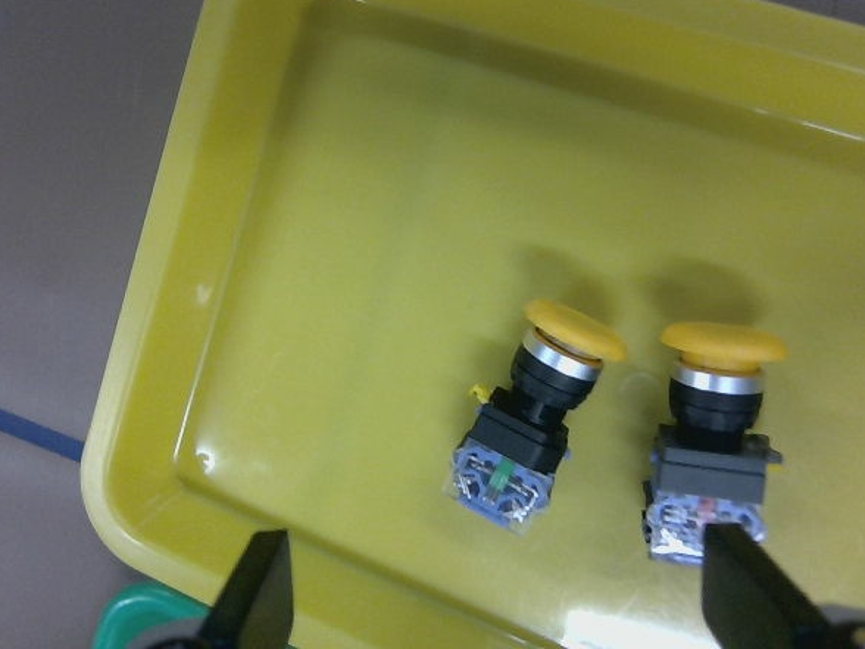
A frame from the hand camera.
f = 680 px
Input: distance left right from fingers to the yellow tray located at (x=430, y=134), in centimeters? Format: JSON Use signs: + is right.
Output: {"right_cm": -1.7}
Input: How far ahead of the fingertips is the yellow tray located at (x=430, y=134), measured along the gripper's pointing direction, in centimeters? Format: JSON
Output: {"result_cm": 11.8}
